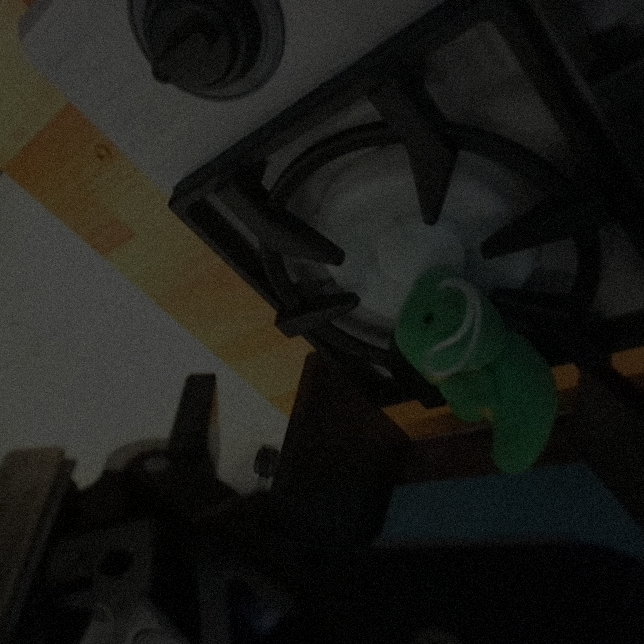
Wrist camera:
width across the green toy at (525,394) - 3 centimeters
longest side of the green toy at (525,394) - 7 centimeters
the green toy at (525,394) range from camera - 21 centimeters
